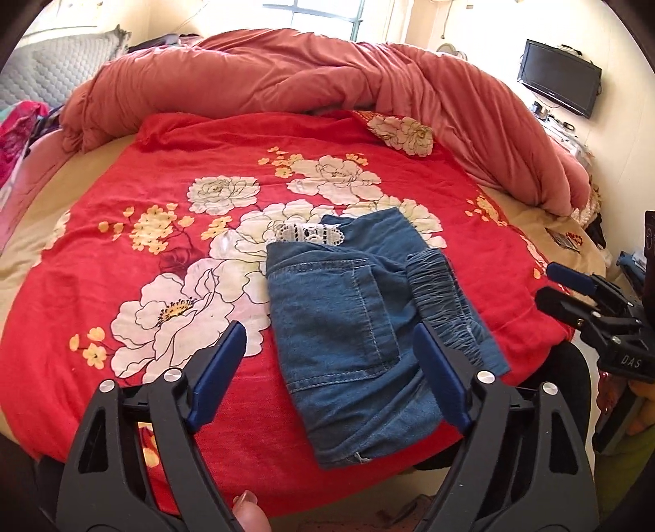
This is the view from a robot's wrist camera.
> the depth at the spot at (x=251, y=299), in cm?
~21.3 cm
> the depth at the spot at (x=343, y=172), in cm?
~43.4 cm
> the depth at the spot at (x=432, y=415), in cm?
~12.3 cm
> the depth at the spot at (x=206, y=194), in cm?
~33.0 cm
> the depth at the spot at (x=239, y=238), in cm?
~27.1 cm
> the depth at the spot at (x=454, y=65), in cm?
~46.6 cm
